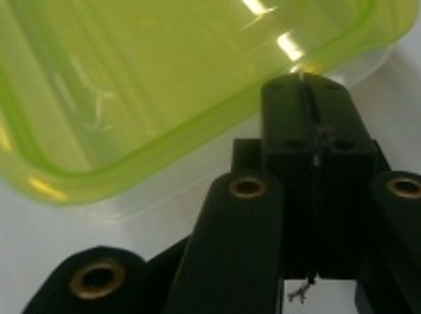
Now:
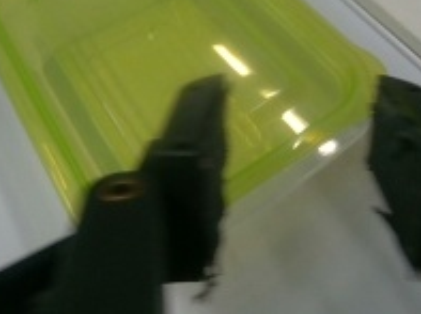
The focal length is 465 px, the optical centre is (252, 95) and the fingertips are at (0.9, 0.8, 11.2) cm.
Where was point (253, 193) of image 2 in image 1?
[230, 132]
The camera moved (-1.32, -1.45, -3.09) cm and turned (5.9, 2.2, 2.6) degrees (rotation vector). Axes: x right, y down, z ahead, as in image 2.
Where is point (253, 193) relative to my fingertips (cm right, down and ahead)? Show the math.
Same point in image 1: (230, 132)
Lens distortion: small
With the camera's turn undone = (230, 132) rotated by (-5.9, -2.2, -2.6) degrees = (214, 182)
Shift in x = 214 - 253 = -39 px
Pixels from centre = 214 - 252 = -38 px
Depth = (focal length · move right - pixels from centre · move ahead) / shift = (465 · (-1.32) - (-38) · (-3.09)) / (-39) = (-613.8 - 117.42) / (-39) = -731.22 / (-39) = 18.7 cm
Right of the camera = (x - centre x) · depth / focal length = (253 - 252) · 18.7 / 465 = 0.0 cm
Down from the camera = (y - centre y) · depth / focal length = (193 - 95) · 18.7 / 465 = 3.9 cm
From the fingertips = (right, down, depth) - fingertips = (0.0, 3.9, 18.7) - (0.9, 0.8, 11.2) = (-0.9, 3.1, 7.5) cm
Is that point where the fingertips would close? no
